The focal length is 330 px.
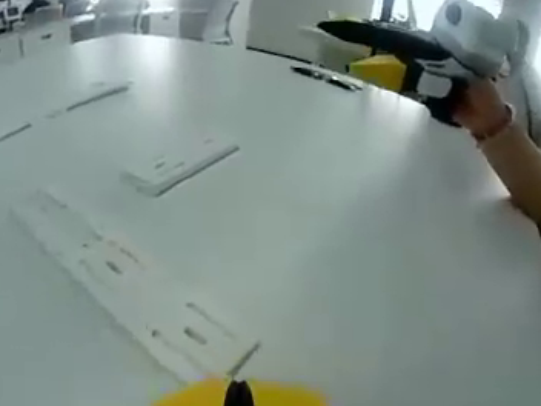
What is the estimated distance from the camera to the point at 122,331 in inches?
5.24

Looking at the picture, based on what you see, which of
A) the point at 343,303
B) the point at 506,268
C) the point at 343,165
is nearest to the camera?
the point at 343,303

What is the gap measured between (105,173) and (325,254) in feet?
0.59

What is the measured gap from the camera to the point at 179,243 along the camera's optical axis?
18.8 centimetres

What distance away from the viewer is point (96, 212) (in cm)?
19.7

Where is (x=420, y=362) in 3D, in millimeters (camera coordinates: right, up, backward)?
(83, -81, -147)

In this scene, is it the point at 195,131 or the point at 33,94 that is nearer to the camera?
the point at 195,131

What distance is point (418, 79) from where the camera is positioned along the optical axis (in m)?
0.25

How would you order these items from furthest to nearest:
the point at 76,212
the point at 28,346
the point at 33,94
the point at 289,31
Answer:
the point at 289,31
the point at 33,94
the point at 76,212
the point at 28,346

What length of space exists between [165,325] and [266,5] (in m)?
5.10

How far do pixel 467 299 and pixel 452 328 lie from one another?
0.118ft

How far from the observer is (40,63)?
1.960 ft

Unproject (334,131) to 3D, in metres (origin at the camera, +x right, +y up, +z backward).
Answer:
(0.077, 0.087, -0.382)

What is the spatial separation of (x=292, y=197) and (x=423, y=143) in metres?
0.28

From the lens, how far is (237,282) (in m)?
0.17

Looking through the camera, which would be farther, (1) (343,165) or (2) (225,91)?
(2) (225,91)

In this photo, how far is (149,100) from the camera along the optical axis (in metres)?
0.38

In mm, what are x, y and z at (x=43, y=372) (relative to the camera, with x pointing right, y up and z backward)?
(-100, -73, -104)

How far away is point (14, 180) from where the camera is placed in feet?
0.70

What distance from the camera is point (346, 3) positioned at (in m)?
3.95

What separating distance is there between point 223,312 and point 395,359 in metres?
0.09

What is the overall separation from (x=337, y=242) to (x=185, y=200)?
108 mm
